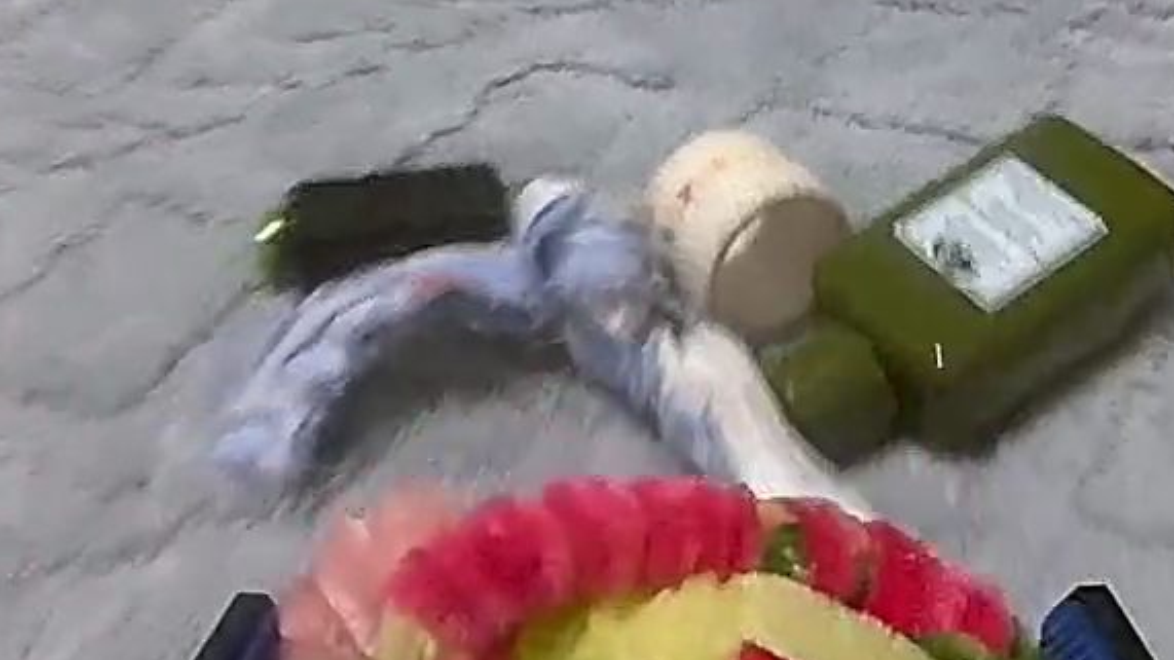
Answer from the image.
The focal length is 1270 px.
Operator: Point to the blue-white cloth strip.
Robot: (593, 268)
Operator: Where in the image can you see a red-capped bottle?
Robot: Not in view
